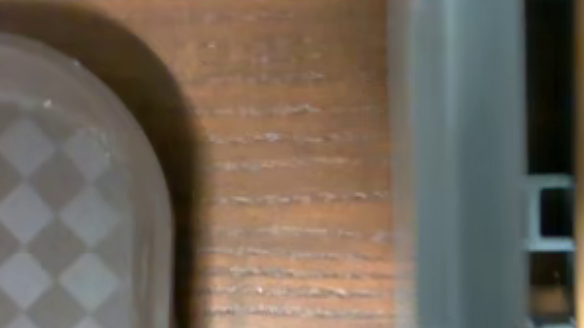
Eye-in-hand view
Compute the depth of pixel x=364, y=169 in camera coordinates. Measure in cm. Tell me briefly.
Relative to the camera, pixel x=364, y=169 sits at a depth of 17.6 cm.
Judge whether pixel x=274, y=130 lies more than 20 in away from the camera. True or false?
false
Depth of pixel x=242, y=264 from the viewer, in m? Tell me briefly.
Measured from the camera, pixel x=242, y=264 is 0.180 m away.
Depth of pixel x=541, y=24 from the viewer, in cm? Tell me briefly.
From the viewpoint of this photo, pixel x=541, y=24 is 16.2 cm away.
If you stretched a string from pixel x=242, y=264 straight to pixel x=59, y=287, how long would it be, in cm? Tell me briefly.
Between pixel x=242, y=264 and pixel x=59, y=287, the distance is 4.9 cm.
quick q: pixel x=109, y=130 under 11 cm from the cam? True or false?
false
